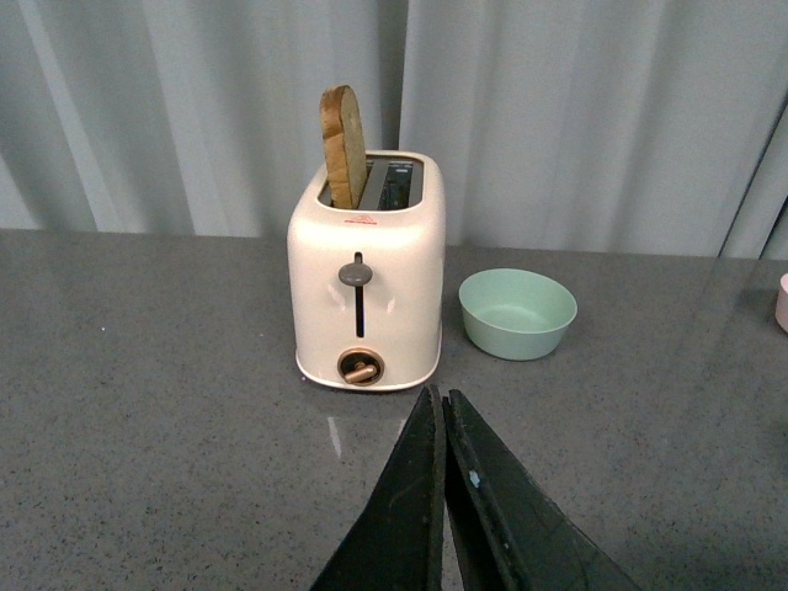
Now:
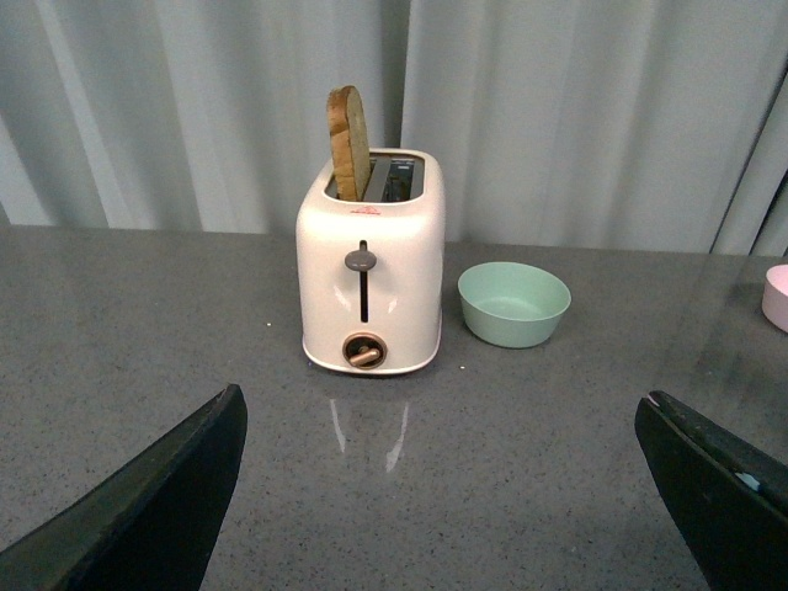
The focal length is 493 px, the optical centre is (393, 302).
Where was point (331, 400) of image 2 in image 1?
[326, 419]
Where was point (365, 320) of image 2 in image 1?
[360, 335]
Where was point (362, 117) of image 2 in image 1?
[358, 118]
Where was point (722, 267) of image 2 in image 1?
[731, 272]
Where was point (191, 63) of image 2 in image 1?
[179, 61]
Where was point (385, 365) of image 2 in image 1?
[383, 381]
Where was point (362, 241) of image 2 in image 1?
[357, 253]
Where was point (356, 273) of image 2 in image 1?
[351, 288]
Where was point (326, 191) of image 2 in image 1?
[320, 198]
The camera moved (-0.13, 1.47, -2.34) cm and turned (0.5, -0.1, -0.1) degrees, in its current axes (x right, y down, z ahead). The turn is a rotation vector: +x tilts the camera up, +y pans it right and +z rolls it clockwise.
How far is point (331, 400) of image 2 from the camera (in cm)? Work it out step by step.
Match in image 1: (326, 419)
Lens distortion: small
Without the rotation = (326, 419) rotated by (-0.5, 0.1, 0.1) degrees = (327, 423)
Shift in y = 423 - 400 = 23 px
Pixels from centre = 423 - 302 = 121 px
Depth = (focal length · move down - pixels from centre · move ahead) / shift = (493 · 1.47 - 121 · (-2.34)) / 23 = (724.71 - (-283.14)) / 23 = 1007.85 / 23 = 43.8 cm
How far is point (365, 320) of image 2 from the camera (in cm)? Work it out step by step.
Match in image 1: (360, 335)
Lens distortion: small
Without the rotation = (360, 335) rotated by (-0.5, 0.1, 0.1) degrees = (361, 339)
Shift in y = 339 - 320 = 19 px
Pixels from centre = 339 - 302 = 37 px
Depth = (focal length · move down - pixels from centre · move ahead) / shift = (493 · 1.47 - 37 · (-2.34)) / 19 = (724.71 - (-86.58)) / 19 = 811.29 / 19 = 42.7 cm
